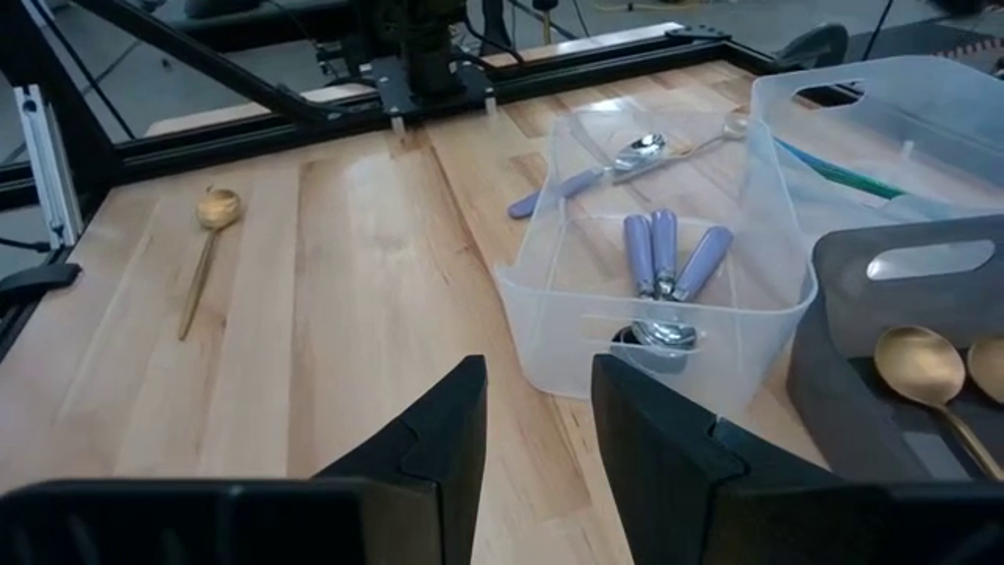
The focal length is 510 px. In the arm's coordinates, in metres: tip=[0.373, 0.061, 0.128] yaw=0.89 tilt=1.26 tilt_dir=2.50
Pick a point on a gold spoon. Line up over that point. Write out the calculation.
Gold spoon: pixel (918, 361)
Going straight down, the gripper lands: below the picture
Error right in the picture ~ 0.187 m
Error up in the picture ~ 0.100 m
Picture right, in the arm's axes = (cos(yaw), sin(yaw)) = (cos(0.89), sin(0.89)) = (0.629, 0.777)
Picture up, in the arm's axes = (-sin(yaw), cos(yaw)) = (-0.777, 0.629)
Move = error right * picture right + error up * picture up = 0.187 * (0.629, 0.777) + 0.100 * (-0.777, 0.629) = (0.040, 0.208) m
Goal = tip + move = (0.373, 0.061) + (0.040, 0.208) = (0.413, 0.269) m
Distance to move = sqrt(0.040**2 + 0.208**2) = 0.212 m
Lined up before the move (within 0.02 m)? 0.212 >= 0.02, so no
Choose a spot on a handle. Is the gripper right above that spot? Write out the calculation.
Handle: pixel (712, 245)
Going straight down, the gripper lands: below the picture
Error right in the picture ~ 0.121 m
Error up in the picture ~ 0.214 m
Picture right, in the arm's axes = (cos(yaw), sin(yaw)) = (cos(0.89), sin(0.89)) = (0.629, 0.777)
Picture up, in the arm's axes = (-sin(yaw), cos(yaw)) = (-0.777, 0.629)
Move = error right * picture right + error up * picture up = 0.121 * (0.629, 0.777) + 0.214 * (-0.777, 0.629) = (-0.090, 0.229) m
Goal = tip + move = (0.373, 0.061) + (-0.090, 0.229) = (0.283, 0.290) m
Distance to move = sqrt((-0.090)**2 + 0.229**2) = 0.246 m
Lined up (within 0.02 m)? 0.246 >= 0.02, so no
